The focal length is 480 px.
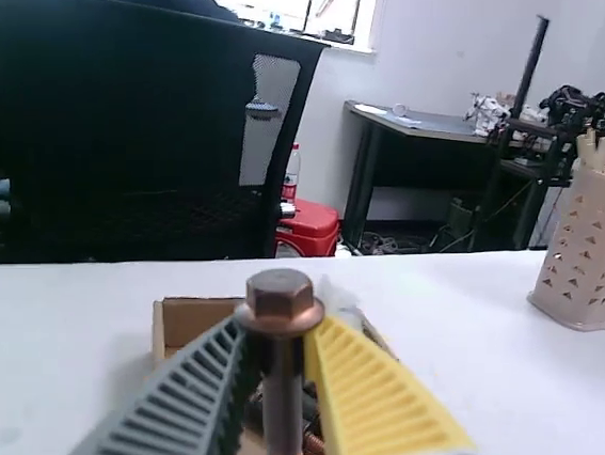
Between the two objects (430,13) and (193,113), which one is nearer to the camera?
(193,113)

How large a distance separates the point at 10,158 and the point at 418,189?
6.793ft

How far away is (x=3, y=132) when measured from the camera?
656mm

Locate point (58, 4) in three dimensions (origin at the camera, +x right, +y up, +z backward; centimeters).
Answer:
(-30.9, 28.2, -60.6)

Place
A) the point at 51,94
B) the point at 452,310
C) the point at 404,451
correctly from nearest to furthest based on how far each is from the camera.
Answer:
the point at 404,451, the point at 452,310, the point at 51,94

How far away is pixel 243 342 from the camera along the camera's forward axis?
4.39 inches

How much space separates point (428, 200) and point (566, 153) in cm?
75.6

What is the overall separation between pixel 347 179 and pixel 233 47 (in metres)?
1.827

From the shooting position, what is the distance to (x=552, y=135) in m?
1.848

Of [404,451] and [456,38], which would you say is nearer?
[404,451]

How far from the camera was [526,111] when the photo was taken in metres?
2.190

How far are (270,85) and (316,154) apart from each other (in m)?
1.655

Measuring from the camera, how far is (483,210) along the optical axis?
209.3 centimetres

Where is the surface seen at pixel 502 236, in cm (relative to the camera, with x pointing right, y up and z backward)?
(89.2, -4.0, -216.8)

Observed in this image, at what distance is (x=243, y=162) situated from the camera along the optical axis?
32.50 inches

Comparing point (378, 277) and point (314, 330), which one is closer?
point (314, 330)

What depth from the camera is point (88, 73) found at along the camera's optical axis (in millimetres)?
656

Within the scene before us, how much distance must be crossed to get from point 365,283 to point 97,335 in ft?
0.885

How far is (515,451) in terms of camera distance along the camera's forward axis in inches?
12.65

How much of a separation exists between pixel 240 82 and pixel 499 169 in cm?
155.8

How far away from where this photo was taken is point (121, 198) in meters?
0.749

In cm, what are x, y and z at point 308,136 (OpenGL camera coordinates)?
(3.2, 45.4, -238.8)

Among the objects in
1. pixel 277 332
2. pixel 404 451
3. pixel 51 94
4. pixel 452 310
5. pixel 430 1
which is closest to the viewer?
pixel 404 451
